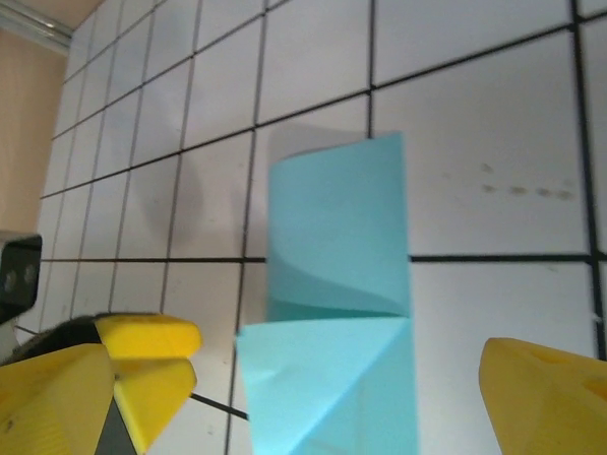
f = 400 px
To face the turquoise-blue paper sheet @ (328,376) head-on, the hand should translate 2 cm to the right and 10 cm down.
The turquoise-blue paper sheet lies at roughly 22 cm from the camera.
